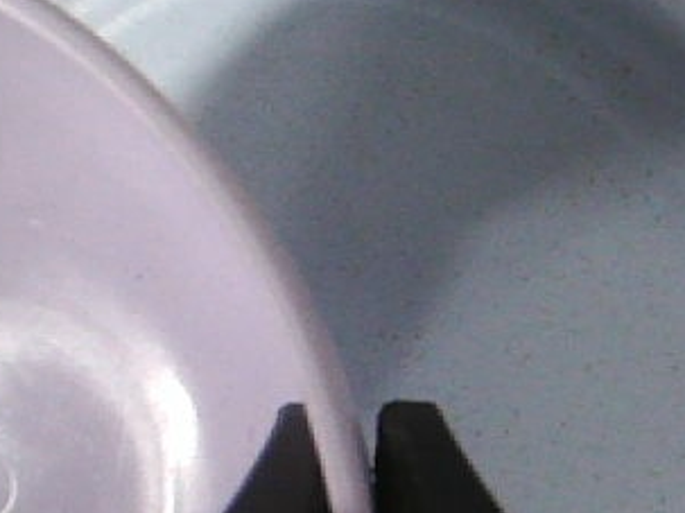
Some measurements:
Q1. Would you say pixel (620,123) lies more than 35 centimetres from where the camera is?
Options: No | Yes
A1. No

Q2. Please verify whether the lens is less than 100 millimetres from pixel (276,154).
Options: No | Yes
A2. No

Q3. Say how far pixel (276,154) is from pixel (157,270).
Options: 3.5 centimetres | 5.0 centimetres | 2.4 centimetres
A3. 3.5 centimetres

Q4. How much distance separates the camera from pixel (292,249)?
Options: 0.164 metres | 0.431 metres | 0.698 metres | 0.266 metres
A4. 0.164 metres

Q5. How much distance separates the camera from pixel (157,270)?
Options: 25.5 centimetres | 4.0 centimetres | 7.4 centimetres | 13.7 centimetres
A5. 13.7 centimetres

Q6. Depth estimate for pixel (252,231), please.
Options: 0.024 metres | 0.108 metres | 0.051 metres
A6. 0.108 metres

